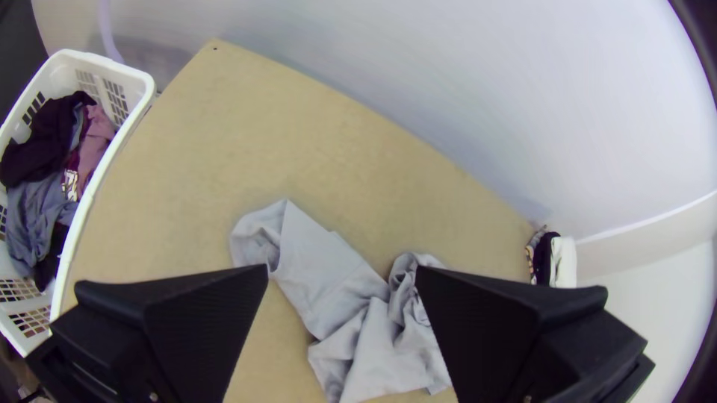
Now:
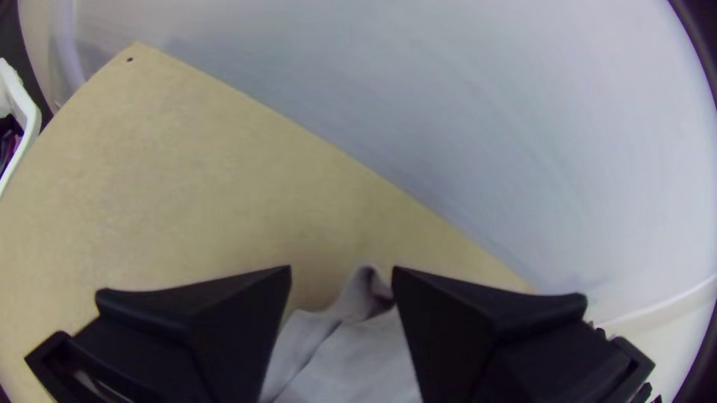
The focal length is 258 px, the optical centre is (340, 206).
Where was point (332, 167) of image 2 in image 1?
[328, 96]
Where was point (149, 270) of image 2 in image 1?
[255, 134]
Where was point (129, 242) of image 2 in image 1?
[244, 124]
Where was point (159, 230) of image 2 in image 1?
[258, 119]
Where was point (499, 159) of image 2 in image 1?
[419, 89]
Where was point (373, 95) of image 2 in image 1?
[346, 63]
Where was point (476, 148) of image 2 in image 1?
[405, 84]
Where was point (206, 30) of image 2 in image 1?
[250, 31]
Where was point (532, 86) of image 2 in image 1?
[426, 49]
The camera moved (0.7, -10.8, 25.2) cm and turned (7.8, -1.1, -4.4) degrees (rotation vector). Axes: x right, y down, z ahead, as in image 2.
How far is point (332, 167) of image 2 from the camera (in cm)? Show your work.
Match in image 1: (328, 96)
Lens distortion: too large to triangulate
Depth by eye ≈ 21.2 cm
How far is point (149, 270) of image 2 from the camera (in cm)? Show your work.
Match in image 1: (255, 134)
Lens distortion: too large to triangulate
Depth by eye ≈ 12.6 cm
